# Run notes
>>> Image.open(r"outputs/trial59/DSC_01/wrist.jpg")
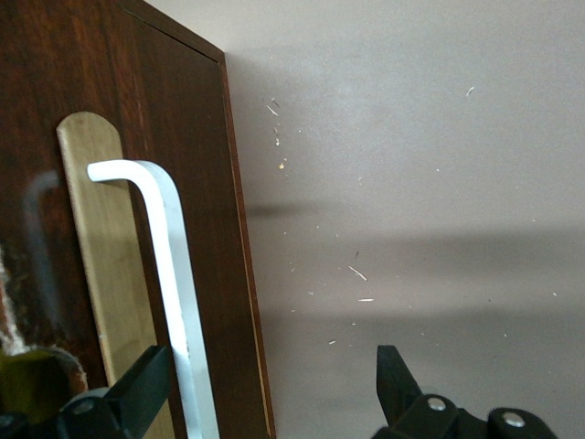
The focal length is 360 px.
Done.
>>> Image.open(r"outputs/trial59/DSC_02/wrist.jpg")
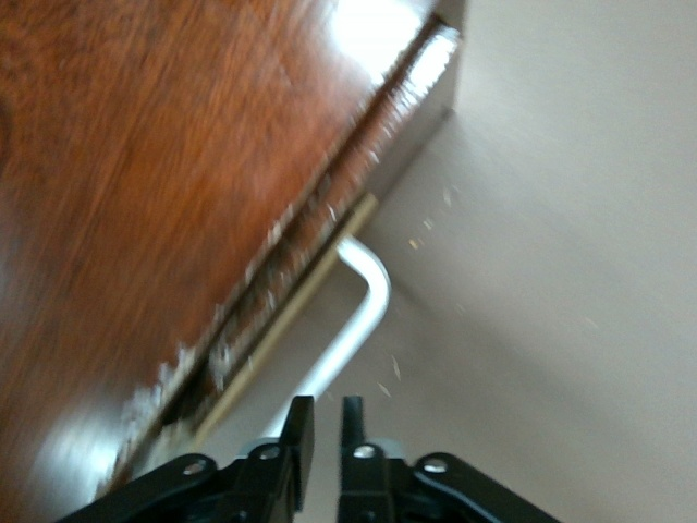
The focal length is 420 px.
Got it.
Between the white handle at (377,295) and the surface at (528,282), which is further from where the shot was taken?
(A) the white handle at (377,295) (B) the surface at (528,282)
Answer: (B) the surface at (528,282)
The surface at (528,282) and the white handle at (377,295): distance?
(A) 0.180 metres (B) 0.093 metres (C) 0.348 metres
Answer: (A) 0.180 metres
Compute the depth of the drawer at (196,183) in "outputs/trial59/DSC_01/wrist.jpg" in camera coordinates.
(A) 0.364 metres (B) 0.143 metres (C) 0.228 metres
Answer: (C) 0.228 metres
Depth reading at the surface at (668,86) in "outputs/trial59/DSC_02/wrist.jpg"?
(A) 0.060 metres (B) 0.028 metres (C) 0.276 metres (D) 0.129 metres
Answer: (C) 0.276 metres
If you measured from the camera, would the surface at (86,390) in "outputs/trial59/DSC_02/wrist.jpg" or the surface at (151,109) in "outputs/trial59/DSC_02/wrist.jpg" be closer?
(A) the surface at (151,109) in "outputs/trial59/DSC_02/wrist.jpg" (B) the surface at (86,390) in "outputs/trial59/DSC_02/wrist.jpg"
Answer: (A) the surface at (151,109) in "outputs/trial59/DSC_02/wrist.jpg"
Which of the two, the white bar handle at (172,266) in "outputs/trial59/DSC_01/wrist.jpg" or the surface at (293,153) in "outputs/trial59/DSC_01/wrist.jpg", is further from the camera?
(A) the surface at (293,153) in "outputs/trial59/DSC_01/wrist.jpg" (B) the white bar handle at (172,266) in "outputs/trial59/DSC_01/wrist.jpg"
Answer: (A) the surface at (293,153) in "outputs/trial59/DSC_01/wrist.jpg"
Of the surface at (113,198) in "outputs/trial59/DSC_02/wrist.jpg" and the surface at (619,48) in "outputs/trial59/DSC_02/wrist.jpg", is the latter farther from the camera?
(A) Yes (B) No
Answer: (A) Yes
